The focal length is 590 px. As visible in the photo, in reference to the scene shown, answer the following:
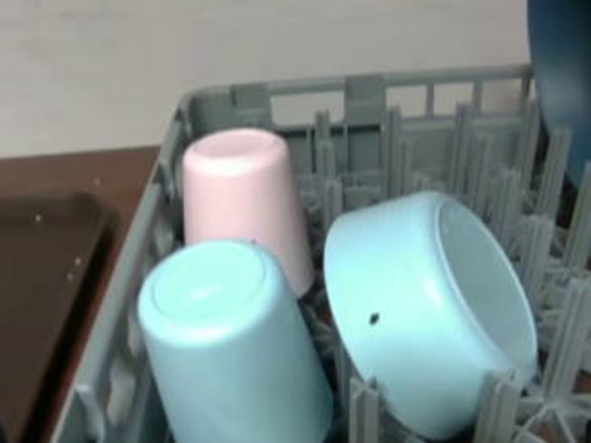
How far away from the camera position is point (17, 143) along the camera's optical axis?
62.1cm

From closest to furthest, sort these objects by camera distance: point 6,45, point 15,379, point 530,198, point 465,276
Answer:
point 465,276
point 15,379
point 530,198
point 6,45

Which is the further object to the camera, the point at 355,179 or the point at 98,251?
the point at 355,179

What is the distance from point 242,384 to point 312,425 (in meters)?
0.050

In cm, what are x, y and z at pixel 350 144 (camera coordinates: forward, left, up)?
(50.7, -4.7, 6.5)

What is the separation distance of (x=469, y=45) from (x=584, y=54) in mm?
193

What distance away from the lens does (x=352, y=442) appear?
0.232m

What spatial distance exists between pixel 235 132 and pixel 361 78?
0.605ft

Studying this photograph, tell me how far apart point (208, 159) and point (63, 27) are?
0.354 meters

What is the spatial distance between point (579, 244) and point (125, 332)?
0.937 ft

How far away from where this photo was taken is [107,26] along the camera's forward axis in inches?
22.16

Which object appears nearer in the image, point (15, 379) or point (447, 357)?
point (447, 357)

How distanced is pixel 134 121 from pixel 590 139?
0.429 metres

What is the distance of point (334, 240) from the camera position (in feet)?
0.875

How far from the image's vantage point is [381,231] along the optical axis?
0.838 feet

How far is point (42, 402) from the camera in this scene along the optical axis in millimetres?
336

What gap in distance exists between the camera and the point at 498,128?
0.482 m

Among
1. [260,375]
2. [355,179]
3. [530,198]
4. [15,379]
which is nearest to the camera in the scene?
[260,375]

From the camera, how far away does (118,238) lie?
47.8cm

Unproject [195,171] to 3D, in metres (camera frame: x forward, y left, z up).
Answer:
(0.298, 0.051, 0.025)

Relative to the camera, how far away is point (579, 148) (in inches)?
15.83

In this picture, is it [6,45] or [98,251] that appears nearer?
[98,251]

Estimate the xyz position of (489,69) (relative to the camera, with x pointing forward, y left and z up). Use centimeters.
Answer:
(47.8, -15.6, 12.2)
